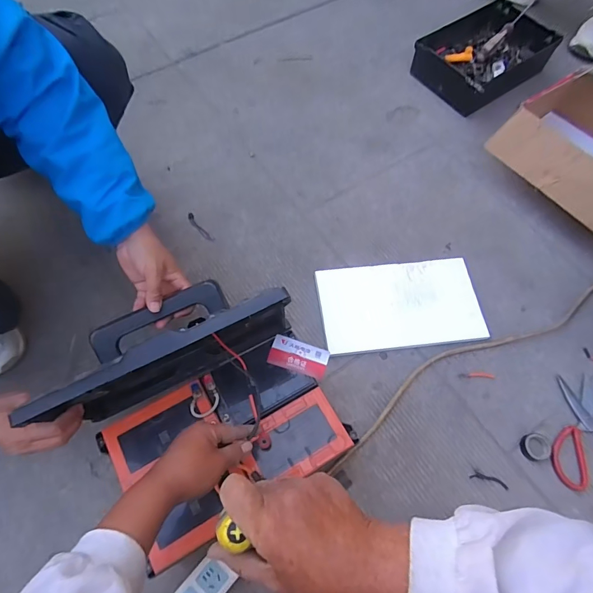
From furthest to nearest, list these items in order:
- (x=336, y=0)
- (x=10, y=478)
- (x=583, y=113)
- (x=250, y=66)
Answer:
(x=336, y=0) > (x=250, y=66) > (x=583, y=113) > (x=10, y=478)

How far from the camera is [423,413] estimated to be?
2.327ft

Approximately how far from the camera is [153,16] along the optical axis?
4.081ft

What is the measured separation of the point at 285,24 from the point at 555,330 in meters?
1.18

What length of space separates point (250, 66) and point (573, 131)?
86.4 centimetres

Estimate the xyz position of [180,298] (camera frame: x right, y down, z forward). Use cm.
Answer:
(-16.1, 0.4, 55.8)

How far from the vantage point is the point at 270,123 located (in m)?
1.01

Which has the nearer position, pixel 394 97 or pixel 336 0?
pixel 394 97

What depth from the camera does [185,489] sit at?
0.40 m

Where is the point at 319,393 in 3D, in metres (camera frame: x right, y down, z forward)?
(0.036, 0.151, 0.613)

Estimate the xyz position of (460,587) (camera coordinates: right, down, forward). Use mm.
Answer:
(110, 195, 258)

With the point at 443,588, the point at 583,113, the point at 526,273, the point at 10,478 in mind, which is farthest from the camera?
the point at 583,113

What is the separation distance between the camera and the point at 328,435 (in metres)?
0.59

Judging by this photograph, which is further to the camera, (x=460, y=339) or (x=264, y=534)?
(x=460, y=339)

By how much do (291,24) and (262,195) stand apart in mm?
712

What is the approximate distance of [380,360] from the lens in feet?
2.46

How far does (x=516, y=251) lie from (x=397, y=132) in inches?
16.52

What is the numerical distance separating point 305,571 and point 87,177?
51.2 centimetres

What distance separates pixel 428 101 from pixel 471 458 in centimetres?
89.9

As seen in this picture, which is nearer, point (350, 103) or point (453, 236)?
point (453, 236)

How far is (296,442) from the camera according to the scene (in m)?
0.58

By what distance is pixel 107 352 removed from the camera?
21.60 inches

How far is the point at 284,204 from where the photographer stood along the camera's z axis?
90.8cm
